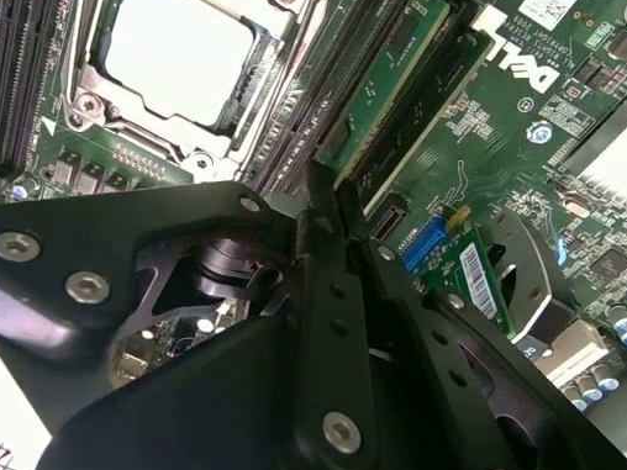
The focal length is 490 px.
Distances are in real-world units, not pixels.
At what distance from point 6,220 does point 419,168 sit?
14.1 centimetres

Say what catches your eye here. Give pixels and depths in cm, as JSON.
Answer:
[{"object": "processor socket", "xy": [185, 48], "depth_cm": 15.7}]

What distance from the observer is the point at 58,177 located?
0.19m

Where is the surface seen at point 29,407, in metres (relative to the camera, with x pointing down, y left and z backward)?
(0.023, 0.038, -0.064)

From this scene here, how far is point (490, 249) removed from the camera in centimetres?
16.1

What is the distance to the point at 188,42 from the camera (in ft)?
0.51

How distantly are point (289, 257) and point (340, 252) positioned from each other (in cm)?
1.4

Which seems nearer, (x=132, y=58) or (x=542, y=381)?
(x=542, y=381)

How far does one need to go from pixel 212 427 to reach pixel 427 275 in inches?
5.12

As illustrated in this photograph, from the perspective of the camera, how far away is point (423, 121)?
146mm

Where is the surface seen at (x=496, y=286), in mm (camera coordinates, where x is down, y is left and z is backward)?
(15, -53, -144)

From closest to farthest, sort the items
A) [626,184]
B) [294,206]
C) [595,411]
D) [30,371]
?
[30,371], [294,206], [626,184], [595,411]

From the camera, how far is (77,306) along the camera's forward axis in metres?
0.07

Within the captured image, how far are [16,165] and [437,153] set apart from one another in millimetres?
167

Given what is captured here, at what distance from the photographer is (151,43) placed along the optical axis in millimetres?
157

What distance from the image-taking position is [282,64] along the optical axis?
16.1 cm

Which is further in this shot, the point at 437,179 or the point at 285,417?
the point at 437,179

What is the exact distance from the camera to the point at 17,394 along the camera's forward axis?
0.07 m
